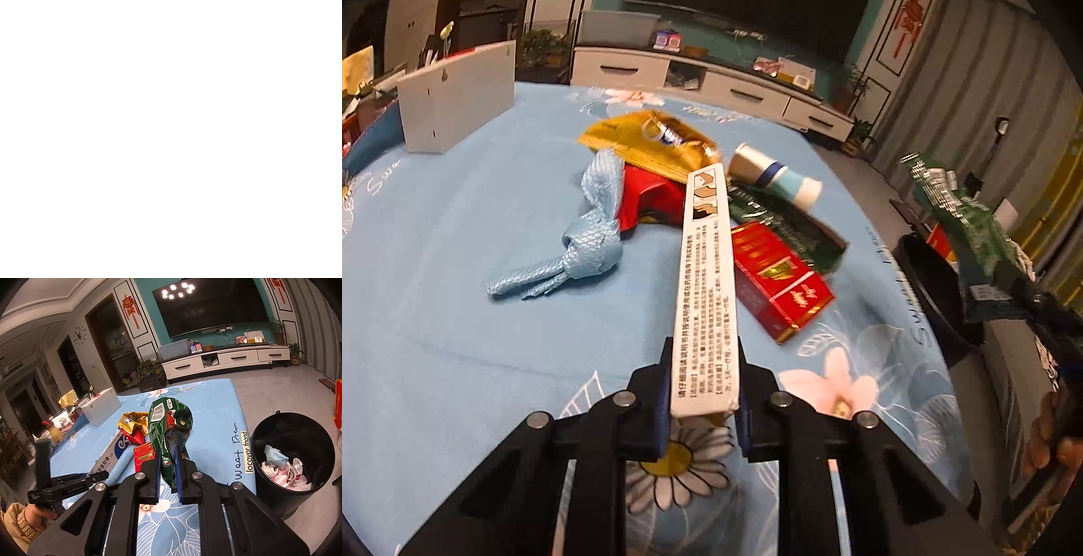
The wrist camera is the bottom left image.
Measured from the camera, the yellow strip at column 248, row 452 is 21.5 centimeters away.
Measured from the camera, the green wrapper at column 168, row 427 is 12.2 centimeters away.
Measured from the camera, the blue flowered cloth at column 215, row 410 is 36.7 centimeters away.
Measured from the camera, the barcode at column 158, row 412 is 13.8 centimeters away.
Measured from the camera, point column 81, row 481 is 15.9 centimeters away.
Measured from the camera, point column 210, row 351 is 159.5 centimeters away.
